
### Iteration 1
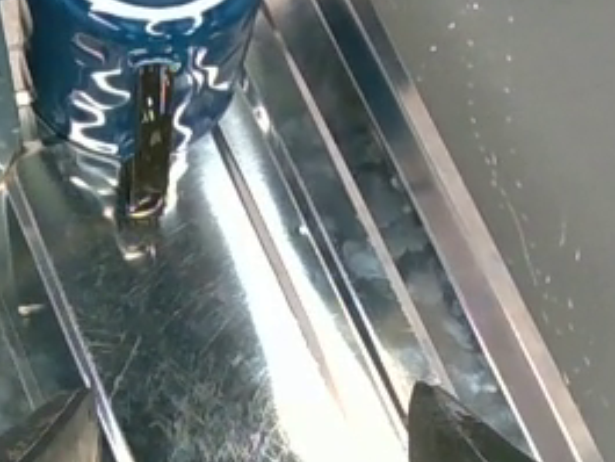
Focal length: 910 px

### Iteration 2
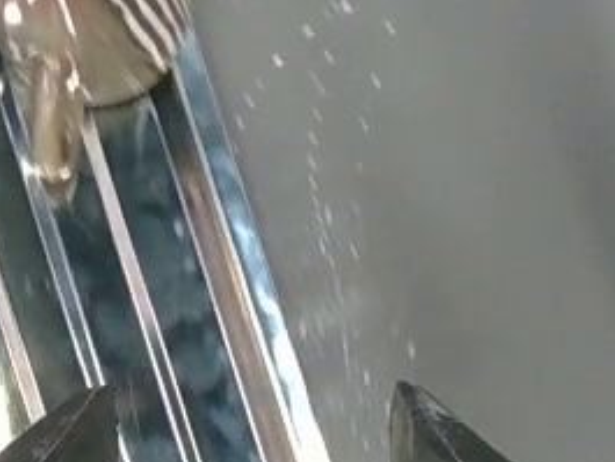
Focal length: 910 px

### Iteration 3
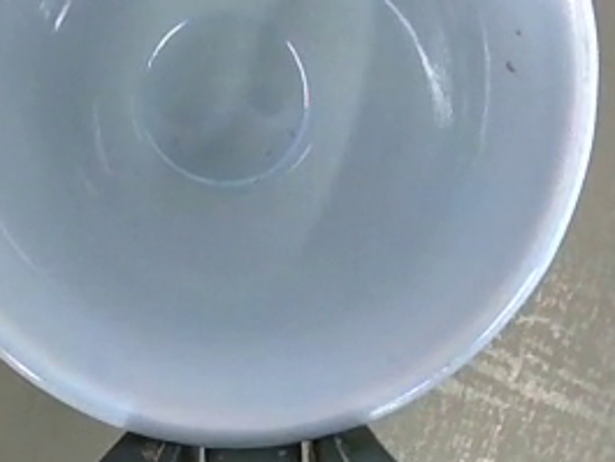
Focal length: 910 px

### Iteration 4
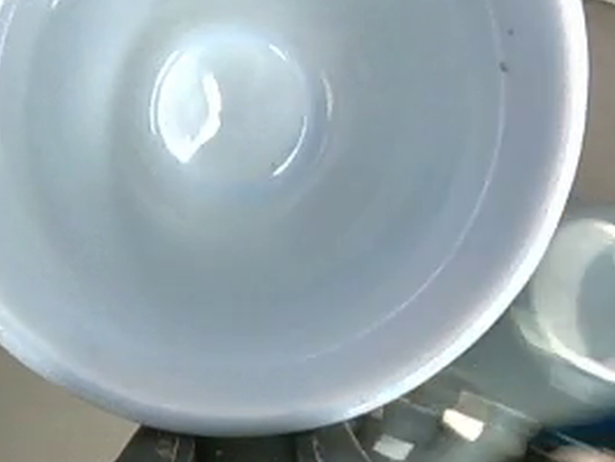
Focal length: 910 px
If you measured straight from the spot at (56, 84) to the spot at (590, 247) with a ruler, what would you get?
19.6 centimetres.
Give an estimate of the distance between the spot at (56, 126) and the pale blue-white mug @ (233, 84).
2.9 centimetres.
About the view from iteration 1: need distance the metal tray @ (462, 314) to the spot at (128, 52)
17.4 centimetres.
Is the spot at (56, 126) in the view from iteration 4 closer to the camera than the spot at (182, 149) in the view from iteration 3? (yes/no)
Yes.
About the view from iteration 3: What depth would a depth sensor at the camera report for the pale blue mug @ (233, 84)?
16.7 centimetres.
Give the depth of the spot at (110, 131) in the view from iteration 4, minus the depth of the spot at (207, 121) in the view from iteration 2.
-17.6 centimetres.
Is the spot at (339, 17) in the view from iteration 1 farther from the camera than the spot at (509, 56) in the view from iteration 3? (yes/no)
Yes.
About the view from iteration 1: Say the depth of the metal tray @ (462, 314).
37.9 centimetres.
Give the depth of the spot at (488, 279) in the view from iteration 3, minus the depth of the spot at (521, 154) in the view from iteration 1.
-29.6 centimetres.
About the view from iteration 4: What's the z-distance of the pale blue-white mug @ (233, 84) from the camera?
14.2 centimetres.
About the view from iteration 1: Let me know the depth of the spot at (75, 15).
28.9 centimetres.
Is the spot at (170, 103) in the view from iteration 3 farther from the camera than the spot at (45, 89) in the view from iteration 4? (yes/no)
Yes.
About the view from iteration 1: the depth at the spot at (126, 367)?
33.6 centimetres.
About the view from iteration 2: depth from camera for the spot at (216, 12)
32.3 centimetres.
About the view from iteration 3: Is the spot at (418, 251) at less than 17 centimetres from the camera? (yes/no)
Yes.
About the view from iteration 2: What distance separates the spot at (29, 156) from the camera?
29.9 centimetres.
